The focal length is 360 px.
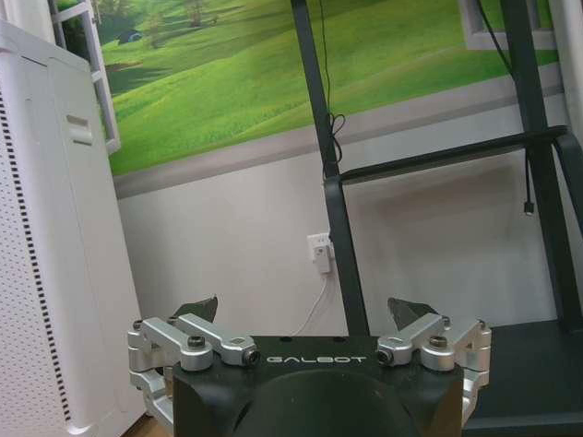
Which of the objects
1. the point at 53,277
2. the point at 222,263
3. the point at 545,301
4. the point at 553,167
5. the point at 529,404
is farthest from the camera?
the point at 222,263

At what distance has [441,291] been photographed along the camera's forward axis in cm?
107.4

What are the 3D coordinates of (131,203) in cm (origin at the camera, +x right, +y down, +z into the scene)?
(-57.8, -5.5, 129.4)

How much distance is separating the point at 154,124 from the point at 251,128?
357mm

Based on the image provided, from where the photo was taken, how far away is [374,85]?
42.58 inches

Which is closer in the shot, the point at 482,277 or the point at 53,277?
the point at 53,277

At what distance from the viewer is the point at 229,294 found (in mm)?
1235

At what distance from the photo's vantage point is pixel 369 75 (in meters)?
1.08

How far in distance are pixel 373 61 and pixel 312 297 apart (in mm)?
749

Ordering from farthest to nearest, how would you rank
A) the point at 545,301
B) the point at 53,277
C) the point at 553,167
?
the point at 545,301 → the point at 553,167 → the point at 53,277

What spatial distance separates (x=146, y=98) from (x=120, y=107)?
0.357 ft

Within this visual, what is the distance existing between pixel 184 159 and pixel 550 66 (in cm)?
110.8

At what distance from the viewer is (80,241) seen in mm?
868

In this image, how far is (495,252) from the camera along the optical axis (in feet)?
3.39

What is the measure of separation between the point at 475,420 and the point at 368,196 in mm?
635

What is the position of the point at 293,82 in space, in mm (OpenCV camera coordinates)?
(7, -426, 1136)

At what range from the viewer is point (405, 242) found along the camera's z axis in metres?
1.09

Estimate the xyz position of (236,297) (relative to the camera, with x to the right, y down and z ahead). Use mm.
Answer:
(-188, 270, 1229)

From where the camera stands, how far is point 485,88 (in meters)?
1.01

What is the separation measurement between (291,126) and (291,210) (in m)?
0.27

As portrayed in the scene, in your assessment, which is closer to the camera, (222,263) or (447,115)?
(447,115)

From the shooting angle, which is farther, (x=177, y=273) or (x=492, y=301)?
(x=177, y=273)

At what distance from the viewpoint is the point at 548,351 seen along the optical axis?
2.753ft
